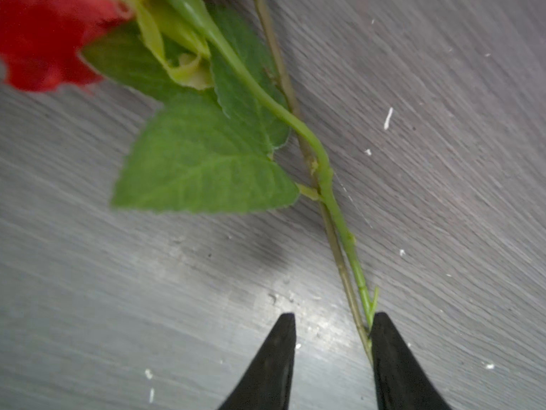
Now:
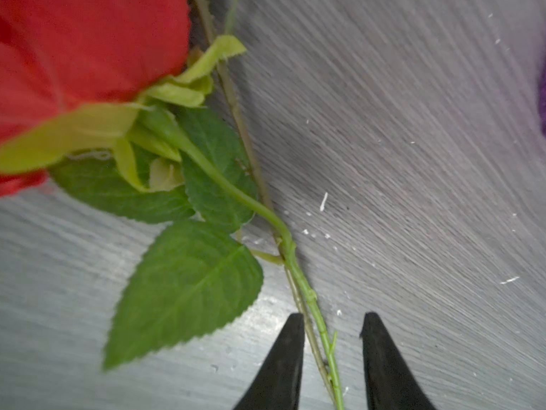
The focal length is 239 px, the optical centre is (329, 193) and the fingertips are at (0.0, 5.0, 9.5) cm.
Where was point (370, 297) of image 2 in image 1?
[436, 239]
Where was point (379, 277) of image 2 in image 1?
[447, 216]
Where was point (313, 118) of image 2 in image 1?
[379, 19]
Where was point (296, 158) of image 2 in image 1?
[360, 64]
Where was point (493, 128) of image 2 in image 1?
out of view
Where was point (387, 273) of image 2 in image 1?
[456, 211]
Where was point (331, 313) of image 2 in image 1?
[394, 252]
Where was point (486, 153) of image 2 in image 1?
out of view
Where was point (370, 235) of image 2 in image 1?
[438, 163]
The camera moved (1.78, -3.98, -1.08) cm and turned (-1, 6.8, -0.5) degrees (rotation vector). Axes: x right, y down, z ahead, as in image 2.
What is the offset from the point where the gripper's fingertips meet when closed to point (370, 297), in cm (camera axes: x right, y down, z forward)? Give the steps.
In image 1: (436, 239)
Lens distortion: small
Corrected for the turn = (436, 239) rotated by (1, -6.8, 0.5) degrees = (403, 234)
Parallax in y = 234 - 297 = -63 px
Pixels from centre = 234 - 193 = 41 px
Depth = (focal length * move down - pixels from centre * move ahead) / parallax = (239 * (-3.98) - 41 * (-1.08)) / (-63) = (-951.22 - (-44.28)) / (-63) = -906.94 / (-63) = 14.4 cm
Right of the camera: about 2.5 cm
Down from the camera: about 5.9 cm
Offset = (right, down, depth) - fingertips = (2.5, 5.9, 14.4) - (0.0, 5.0, 9.5) = (2.5, 0.9, 4.9) cm
Is that point where the fingertips would close? no
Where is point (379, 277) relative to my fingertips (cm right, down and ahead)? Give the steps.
In image 1: (447, 216)
Lens distortion: small
Corrected for the turn = (447, 216) rotated by (1, -6.8, 0.5) degrees = (413, 212)
Parallax in y = 212 - 277 = -65 px
Pixels from centre = 212 - 193 = 19 px
Depth = (focal length * move down - pixels from centre * move ahead) / parallax = (239 * (-3.98) - 19 * (-1.08)) / (-65) = (-951.22 - (-20.52)) / (-65) = -930.7 / (-65) = 14.3 cm
Right of the camera: about 3.0 cm
Down from the camera: about 4.7 cm
Offset = (right, down, depth) - fingertips = (3.0, 4.7, 14.3) - (0.0, 5.0, 9.5) = (3.0, -0.3, 4.8) cm
Is that point where the fingertips would close? no
